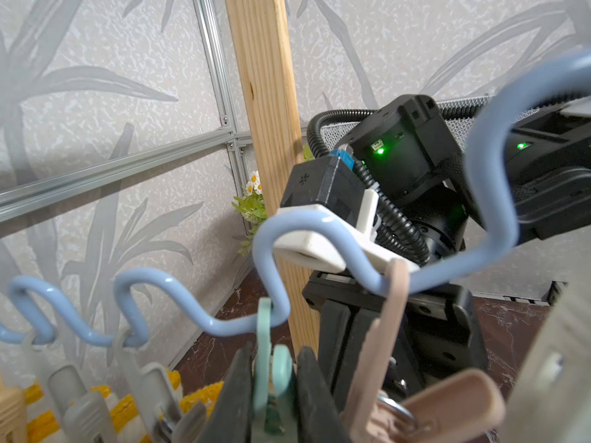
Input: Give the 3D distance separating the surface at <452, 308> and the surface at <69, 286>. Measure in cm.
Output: 48.7
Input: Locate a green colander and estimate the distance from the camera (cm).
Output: no green colander in view
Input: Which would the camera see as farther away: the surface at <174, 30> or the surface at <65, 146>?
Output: surface at <174, 30>
